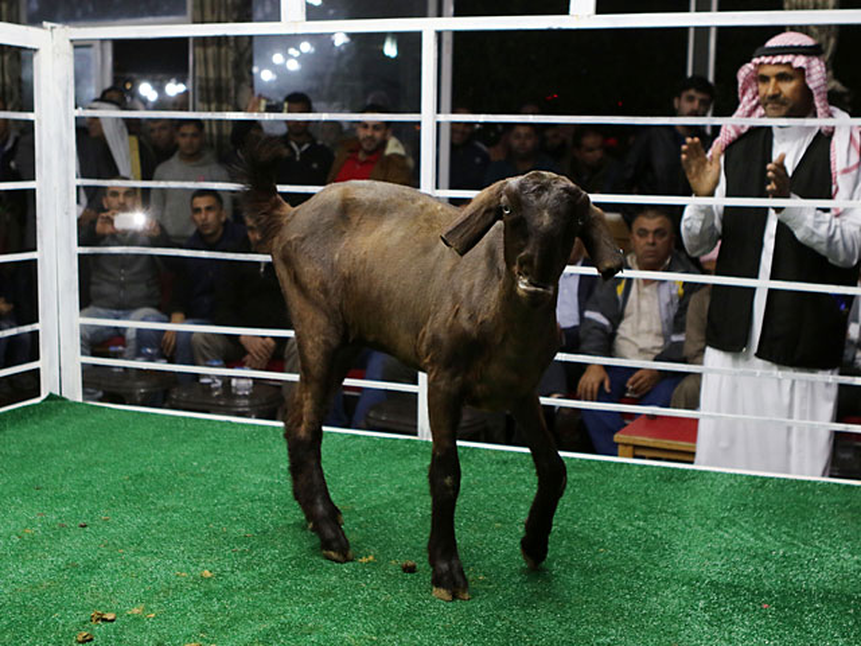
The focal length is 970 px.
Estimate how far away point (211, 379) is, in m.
5.684
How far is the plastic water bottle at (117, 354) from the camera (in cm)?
611.7
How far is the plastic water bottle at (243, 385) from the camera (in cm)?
563.1
